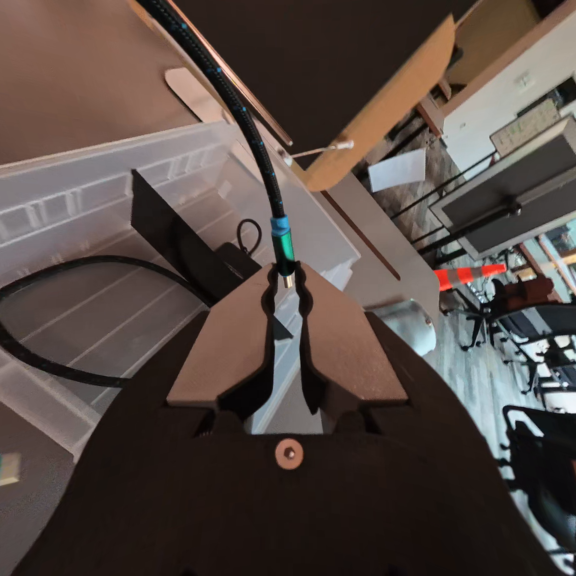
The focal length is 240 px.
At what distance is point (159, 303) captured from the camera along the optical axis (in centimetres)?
24.7

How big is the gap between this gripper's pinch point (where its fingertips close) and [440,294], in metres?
2.864

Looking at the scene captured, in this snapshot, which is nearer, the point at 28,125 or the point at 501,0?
the point at 28,125

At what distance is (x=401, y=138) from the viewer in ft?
11.653

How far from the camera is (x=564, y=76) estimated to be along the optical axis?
4.219 metres

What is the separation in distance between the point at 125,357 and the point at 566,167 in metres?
0.918

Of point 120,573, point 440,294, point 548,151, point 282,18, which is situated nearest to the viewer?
point 120,573

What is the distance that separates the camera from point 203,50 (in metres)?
0.074

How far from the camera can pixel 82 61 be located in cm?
29.0

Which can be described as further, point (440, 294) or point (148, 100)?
point (440, 294)

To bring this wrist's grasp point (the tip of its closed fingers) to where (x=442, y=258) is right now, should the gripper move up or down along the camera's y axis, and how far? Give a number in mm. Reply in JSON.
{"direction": "up", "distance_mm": 314}

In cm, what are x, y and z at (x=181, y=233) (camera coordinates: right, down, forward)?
(-9.6, -4.9, 21.7)

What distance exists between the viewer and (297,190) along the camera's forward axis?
0.947ft

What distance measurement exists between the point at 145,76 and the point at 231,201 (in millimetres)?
211

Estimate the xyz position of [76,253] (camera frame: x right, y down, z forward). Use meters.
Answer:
(-0.191, -0.031, 0.218)

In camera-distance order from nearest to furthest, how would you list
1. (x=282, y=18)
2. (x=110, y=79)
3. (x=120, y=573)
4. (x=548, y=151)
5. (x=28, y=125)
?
(x=120, y=573)
(x=28, y=125)
(x=282, y=18)
(x=110, y=79)
(x=548, y=151)

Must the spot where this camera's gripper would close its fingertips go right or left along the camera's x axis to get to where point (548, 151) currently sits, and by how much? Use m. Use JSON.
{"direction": "right", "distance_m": 0.591}

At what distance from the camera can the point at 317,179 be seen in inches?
12.66

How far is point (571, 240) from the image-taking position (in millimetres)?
4277

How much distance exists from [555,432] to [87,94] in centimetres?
221.7

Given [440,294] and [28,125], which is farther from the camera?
[440,294]

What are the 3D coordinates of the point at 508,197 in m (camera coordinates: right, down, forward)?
(0.572, -0.236, 0.627)

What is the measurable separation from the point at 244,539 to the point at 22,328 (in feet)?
0.803

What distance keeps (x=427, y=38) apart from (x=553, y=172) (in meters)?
0.560

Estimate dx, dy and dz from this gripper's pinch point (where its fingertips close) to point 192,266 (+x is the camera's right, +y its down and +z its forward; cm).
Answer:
(-9.6, -0.8, 9.2)

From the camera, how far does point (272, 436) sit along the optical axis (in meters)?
0.053

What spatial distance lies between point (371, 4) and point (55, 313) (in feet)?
1.407
